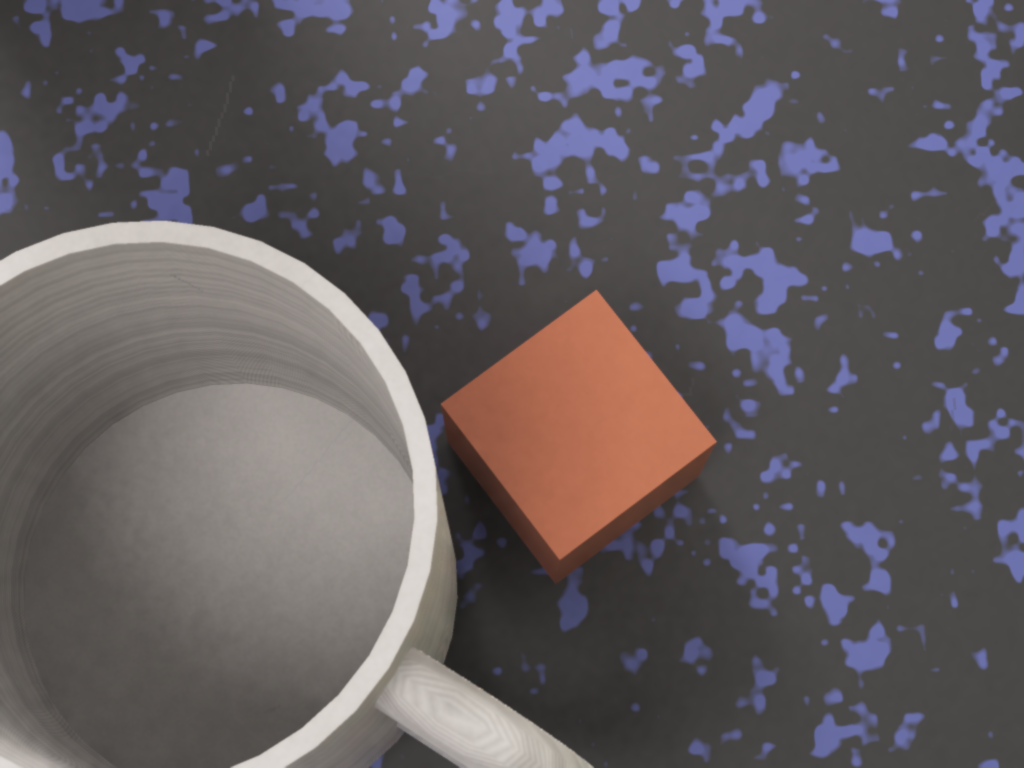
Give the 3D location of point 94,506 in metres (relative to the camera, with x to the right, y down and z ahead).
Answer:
(-0.074, 0.022, 0.348)

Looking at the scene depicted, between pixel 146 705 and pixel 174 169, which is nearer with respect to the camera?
pixel 146 705

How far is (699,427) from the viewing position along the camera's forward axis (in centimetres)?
32.2

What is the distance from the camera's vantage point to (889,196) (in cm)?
36.5

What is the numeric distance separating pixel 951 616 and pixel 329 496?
112mm

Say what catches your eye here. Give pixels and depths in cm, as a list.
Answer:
- cube (576, 436): 32.2 cm

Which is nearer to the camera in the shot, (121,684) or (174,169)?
(121,684)

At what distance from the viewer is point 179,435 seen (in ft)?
1.151

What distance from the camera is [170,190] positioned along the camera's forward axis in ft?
1.198

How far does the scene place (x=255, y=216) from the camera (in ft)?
1.194

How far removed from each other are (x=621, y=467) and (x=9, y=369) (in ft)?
0.322

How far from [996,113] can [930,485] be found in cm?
7.3

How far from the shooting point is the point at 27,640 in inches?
13.45

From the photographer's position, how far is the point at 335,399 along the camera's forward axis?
1.123ft

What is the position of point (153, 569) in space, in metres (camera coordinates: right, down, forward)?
(-0.063, 0.033, 0.345)

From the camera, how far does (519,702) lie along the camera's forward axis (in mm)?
344

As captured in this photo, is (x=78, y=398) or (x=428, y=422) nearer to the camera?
(x=78, y=398)

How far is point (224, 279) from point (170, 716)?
94 millimetres
